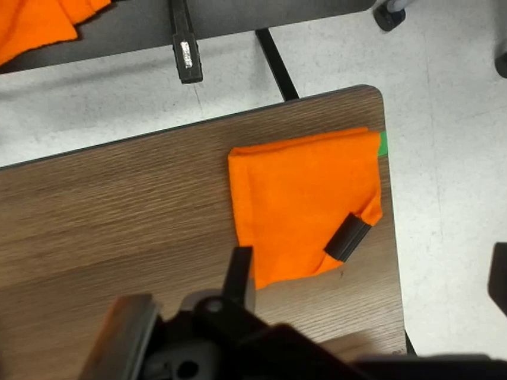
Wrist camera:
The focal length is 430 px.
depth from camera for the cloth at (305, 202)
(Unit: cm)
The cloth at (305, 202) sits about 44.5 centimetres away.
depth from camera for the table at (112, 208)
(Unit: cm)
The table at (112, 208) sits about 40.8 centimetres away.
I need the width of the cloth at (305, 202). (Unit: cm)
Approximately 15.5 centimetres.
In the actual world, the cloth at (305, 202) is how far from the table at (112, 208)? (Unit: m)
Looks like 0.185 metres.
